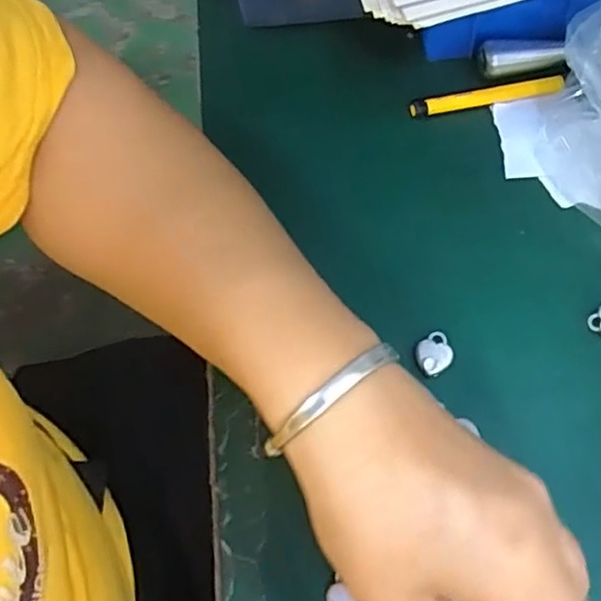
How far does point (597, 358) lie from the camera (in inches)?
11.28

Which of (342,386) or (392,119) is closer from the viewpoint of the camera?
(342,386)

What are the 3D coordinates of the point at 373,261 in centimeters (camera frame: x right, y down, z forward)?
(3.8, -2.0, 31.5)

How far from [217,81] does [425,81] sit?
11.7 centimetres

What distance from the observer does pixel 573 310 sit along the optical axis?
0.294 metres

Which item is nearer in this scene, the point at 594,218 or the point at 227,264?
the point at 227,264

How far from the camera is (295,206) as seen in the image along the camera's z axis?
0.328 m

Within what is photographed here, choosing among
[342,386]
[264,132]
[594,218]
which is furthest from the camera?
[264,132]

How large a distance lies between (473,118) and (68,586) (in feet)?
0.931

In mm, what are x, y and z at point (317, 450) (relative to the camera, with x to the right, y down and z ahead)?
(7, 46, 208)

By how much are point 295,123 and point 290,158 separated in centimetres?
2.3

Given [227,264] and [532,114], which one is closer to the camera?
[227,264]

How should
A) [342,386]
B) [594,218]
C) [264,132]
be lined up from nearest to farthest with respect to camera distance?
[342,386]
[594,218]
[264,132]

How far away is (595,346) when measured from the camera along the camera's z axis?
0.288 metres

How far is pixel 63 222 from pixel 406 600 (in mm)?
184

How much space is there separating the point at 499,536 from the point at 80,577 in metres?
0.170

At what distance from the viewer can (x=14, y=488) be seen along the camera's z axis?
23.4cm

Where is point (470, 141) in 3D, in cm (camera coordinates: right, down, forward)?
(9.4, -8.8, 33.4)

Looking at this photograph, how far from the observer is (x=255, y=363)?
0.722 ft

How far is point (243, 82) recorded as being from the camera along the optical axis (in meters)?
0.360

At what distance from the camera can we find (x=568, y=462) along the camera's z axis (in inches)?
10.62

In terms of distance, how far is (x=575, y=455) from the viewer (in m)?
0.270

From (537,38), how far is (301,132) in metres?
0.145
